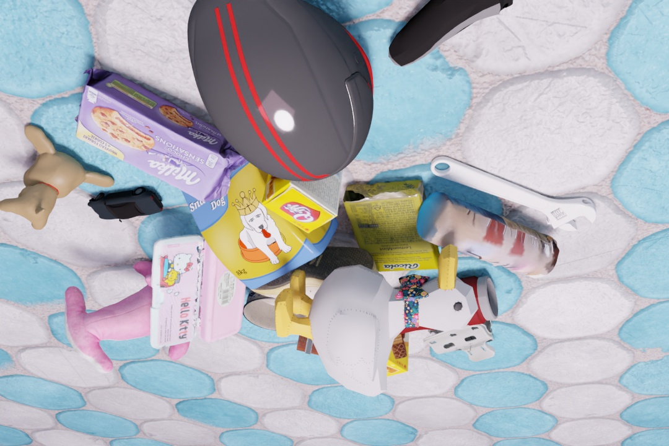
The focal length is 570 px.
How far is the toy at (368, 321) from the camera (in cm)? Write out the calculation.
Edge pixels: (276, 334), (488, 300)
True size parallel to the image plane ≈ 29.8 cm
Size in pixels = sqrt((488 - 276)^2 + (334 - 300)^2) = 215 px
Distance from the camera = focal length * true size / size in pixels = 570 * 29.8 / 215 = 79.0 cm
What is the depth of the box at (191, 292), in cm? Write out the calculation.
Edge pixels: (190, 235), (190, 342)
True size parallel to the image plane ≈ 17.1 cm
Size in pixels = 342 - 235 = 107 px
Distance from the camera = focal length * true size / size in pixels = 570 * 17.1 / 107 = 91.1 cm
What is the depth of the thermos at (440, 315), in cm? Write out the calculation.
Edge pixels: (404, 327), (494, 318)
True size parallel to the image plane ≈ 16.1 cm
Size in pixels = sqrt((494 - 404)^2 + (327 - 318)^2) = 90 px
Distance from the camera = focal length * true size / size in pixels = 570 * 16.1 / 90 = 102.0 cm
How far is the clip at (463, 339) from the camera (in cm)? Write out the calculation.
Edge pixels: (425, 341), (491, 330)
True size parallel to the image plane ≈ 13.5 cm
Size in pixels = sqrt((491 - 425)^2 + (341 - 330)^2) = 67 px
Distance from the camera = focal length * true size / size in pixels = 570 * 13.5 / 67 = 114.9 cm
